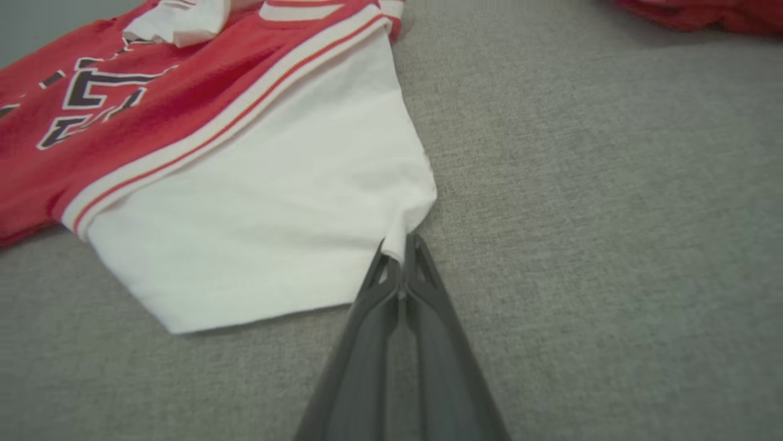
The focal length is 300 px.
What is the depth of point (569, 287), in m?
0.092
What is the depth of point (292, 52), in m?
0.142
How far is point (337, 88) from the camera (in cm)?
14.1
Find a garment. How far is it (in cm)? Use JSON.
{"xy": [235, 222], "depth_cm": 11.6}
